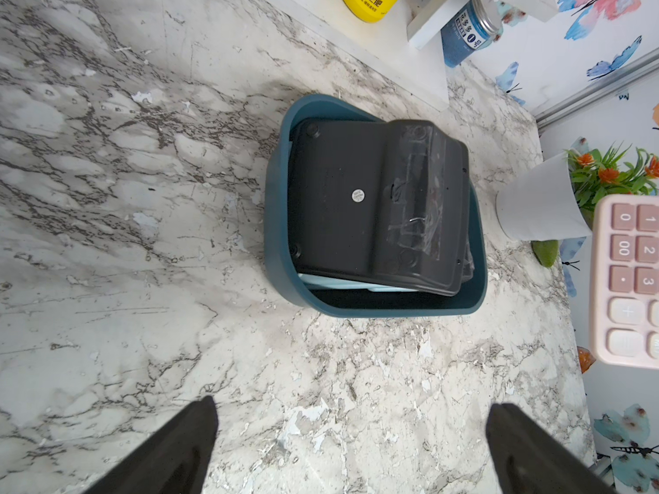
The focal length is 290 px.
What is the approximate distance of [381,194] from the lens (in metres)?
0.21

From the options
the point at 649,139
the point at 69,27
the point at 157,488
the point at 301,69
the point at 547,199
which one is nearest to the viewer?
the point at 157,488

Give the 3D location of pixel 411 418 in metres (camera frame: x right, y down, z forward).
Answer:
(0.086, 0.168, 0.301)

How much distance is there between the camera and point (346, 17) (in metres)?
0.35

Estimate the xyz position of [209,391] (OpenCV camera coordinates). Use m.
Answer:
(-0.082, 0.094, 0.210)

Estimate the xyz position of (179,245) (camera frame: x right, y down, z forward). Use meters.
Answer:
(-0.106, -0.001, 0.218)

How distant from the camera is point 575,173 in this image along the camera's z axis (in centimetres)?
39.4

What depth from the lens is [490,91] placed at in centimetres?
58.7

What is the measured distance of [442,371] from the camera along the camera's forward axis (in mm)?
340

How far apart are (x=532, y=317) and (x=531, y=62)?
47.8 centimetres

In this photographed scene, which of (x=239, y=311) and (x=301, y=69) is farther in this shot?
(x=301, y=69)

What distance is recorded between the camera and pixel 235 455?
0.688 ft

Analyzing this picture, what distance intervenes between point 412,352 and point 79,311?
0.938 feet

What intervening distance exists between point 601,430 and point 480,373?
46.6cm

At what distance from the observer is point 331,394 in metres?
0.26

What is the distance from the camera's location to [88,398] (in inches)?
6.98

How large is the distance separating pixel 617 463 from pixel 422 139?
2.585ft

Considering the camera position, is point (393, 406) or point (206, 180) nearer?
point (206, 180)

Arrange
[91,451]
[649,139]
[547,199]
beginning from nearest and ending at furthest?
[91,451] < [547,199] < [649,139]

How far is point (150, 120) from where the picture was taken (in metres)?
0.23

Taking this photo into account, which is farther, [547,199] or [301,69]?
[547,199]

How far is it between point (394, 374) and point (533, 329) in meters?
0.34

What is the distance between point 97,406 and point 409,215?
0.22 metres
